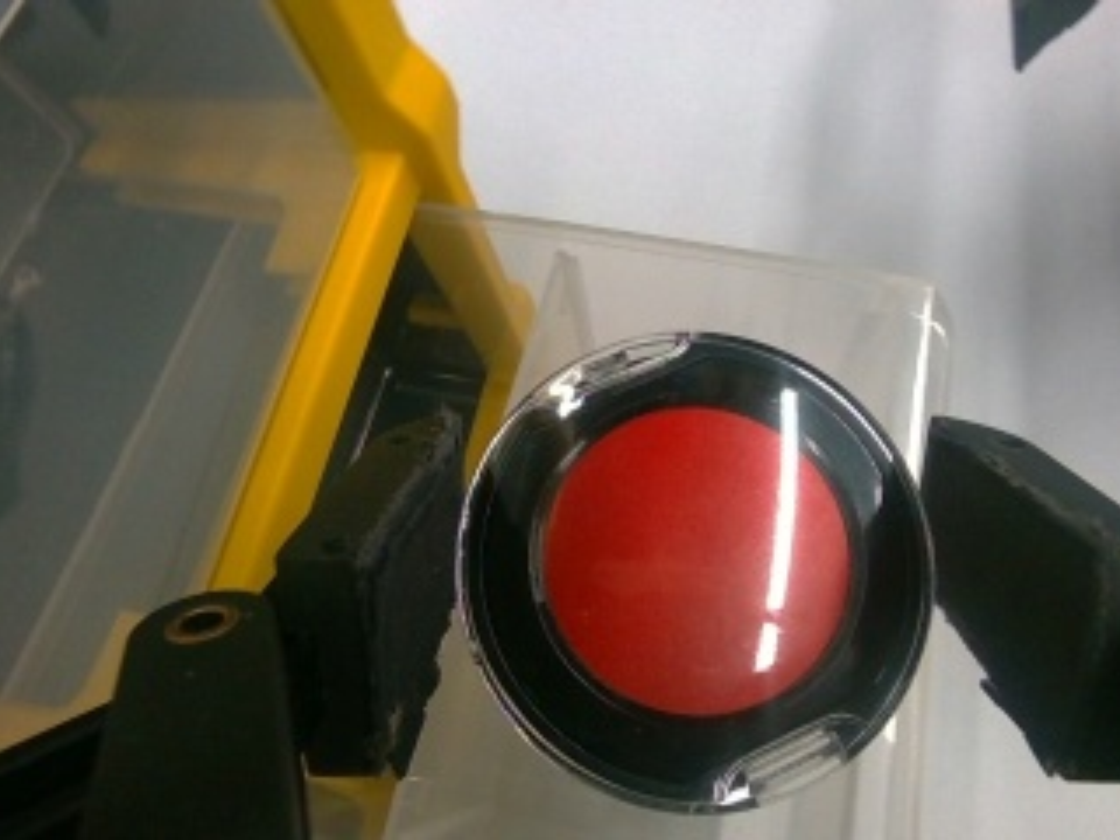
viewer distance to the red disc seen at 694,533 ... 85 mm
